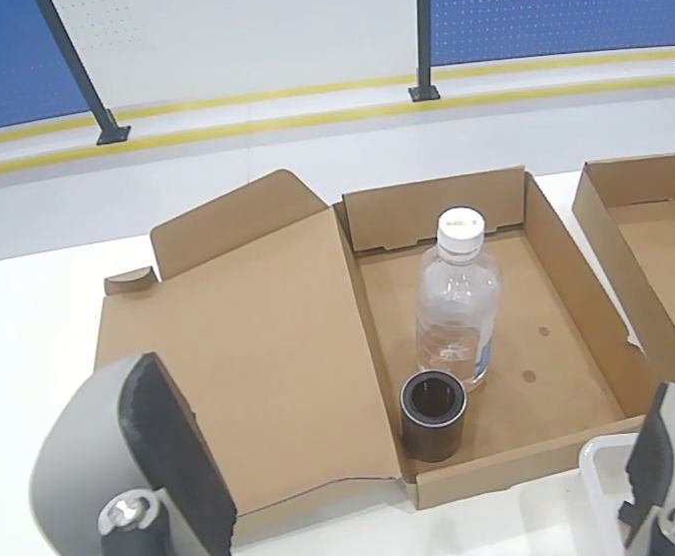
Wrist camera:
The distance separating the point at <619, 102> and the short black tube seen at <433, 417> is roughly 2.51 m.
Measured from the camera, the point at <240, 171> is 2.23 m away.
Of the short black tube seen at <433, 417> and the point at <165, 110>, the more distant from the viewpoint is the point at <165, 110>.
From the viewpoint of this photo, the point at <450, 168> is 2.05 m away.
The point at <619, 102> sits 2.27 m from the camera.
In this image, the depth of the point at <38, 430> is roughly 0.47 m.
